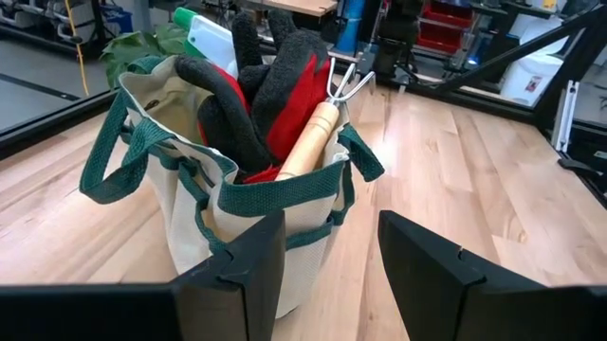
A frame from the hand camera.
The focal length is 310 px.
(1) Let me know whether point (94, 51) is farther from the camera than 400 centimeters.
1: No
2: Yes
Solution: 1
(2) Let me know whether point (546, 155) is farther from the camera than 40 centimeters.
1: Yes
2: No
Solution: 1
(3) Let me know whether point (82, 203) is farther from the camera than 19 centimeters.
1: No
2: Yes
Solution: 2
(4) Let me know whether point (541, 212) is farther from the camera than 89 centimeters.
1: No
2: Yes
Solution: 1
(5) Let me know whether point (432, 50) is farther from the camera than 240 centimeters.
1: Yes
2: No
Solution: 1
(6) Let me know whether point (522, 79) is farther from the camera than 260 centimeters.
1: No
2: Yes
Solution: 2
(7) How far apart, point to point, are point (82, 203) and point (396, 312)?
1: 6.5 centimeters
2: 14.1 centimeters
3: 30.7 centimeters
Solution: 3
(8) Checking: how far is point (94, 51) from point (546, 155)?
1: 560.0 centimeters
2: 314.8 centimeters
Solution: 2
